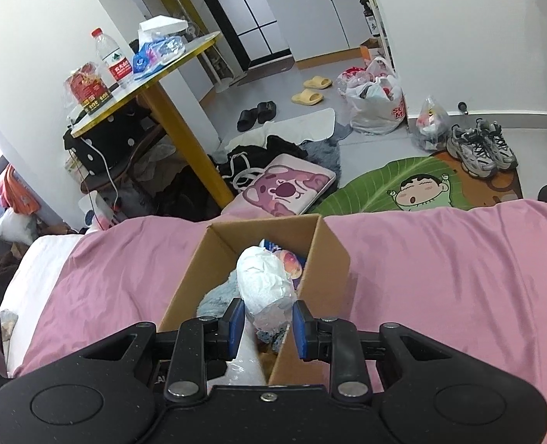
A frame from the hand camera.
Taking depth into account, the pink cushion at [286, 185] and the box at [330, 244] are 0.808 m apart.
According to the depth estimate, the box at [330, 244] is 0.263 m from the camera.
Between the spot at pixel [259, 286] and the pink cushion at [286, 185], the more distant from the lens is the pink cushion at [286, 185].
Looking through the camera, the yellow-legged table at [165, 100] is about 0.818 m away.
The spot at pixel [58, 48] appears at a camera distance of 0.968 m.
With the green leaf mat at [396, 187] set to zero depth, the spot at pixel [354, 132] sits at 0.311 m.
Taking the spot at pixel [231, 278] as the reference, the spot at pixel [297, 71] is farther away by 1.883 m.
